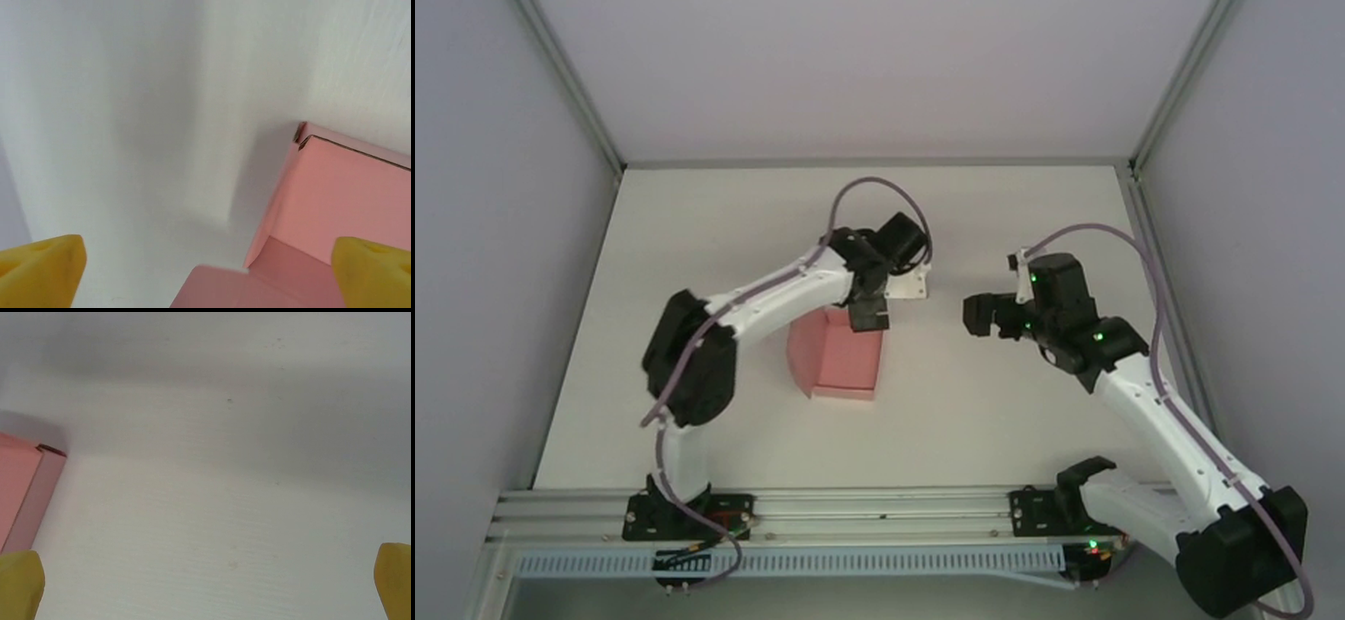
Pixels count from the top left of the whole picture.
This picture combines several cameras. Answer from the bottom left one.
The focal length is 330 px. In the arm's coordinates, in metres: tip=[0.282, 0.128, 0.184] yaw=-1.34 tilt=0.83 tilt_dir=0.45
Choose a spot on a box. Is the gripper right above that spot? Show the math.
Box: pixel (0, 497)
Spot straight below the gripper: (258, 557)
Offset right in the image ≈ -0.229 m
Offset up in the image ≈ 0.052 m
Image right, in the arm's axes = (cos(yaw), sin(yaw)) = (cos(-1.34), sin(-1.34)) = (0.229, -0.973)
Image up, in the arm's axes = (-sin(yaw), cos(yaw)) = (0.973, 0.229)
Move = offset right × image right + offset up × image up = -0.229 × (0.229, -0.973) + 0.052 × (0.973, 0.229) = (-0.002, 0.235) m
Target = tip + move = (0.282, 0.128) + (-0.002, 0.235) = (0.280, 0.363) m
Distance to move = √((-0.002)² + 0.235²) = 0.235 m
Lined up (within 0.02 m)? 0.235 ≥ 0.02, so no
